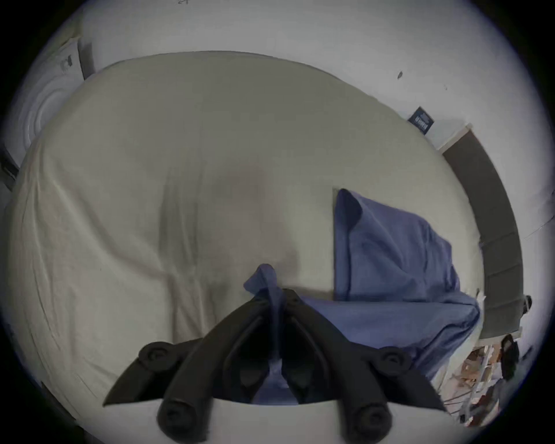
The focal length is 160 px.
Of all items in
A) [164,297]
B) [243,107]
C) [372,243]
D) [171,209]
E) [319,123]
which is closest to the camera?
[164,297]

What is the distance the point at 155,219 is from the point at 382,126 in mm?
559

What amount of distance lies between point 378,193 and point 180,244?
26.5 centimetres

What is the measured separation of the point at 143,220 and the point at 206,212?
2.52 inches

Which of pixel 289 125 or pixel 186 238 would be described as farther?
pixel 289 125

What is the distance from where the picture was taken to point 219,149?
0.553 ft

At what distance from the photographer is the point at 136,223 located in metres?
0.116

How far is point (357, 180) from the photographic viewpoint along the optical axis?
0.216 meters

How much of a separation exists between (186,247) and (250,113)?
0.207 m

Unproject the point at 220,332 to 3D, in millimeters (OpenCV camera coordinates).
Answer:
(-26, 50, 62)

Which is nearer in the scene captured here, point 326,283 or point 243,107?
point 326,283

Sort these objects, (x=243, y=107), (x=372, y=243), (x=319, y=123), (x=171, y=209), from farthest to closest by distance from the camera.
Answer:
(x=319, y=123)
(x=243, y=107)
(x=372, y=243)
(x=171, y=209)

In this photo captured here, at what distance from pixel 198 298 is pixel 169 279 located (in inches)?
1.13

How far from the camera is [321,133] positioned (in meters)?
0.234

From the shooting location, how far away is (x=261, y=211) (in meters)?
0.156

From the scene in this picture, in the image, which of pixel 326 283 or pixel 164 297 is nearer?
pixel 164 297

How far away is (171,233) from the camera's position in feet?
0.408

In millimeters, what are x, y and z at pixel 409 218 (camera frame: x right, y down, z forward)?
(201, -6, 199)

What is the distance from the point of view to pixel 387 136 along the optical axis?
33.8 centimetres

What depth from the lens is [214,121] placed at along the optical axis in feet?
0.607

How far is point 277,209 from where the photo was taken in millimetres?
161

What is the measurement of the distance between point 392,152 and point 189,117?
0.417m

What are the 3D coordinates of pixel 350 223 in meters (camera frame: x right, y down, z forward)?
(0.081, 0.001, 0.171)
